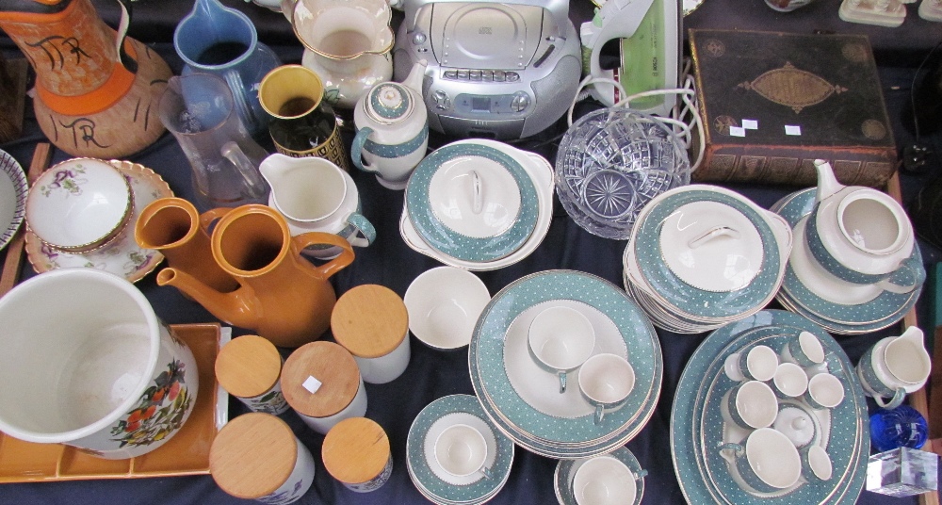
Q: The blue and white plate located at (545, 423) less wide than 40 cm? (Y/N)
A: Y.
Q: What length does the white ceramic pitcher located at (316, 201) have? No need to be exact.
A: 18 cm.
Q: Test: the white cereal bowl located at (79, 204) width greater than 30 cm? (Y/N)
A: N.
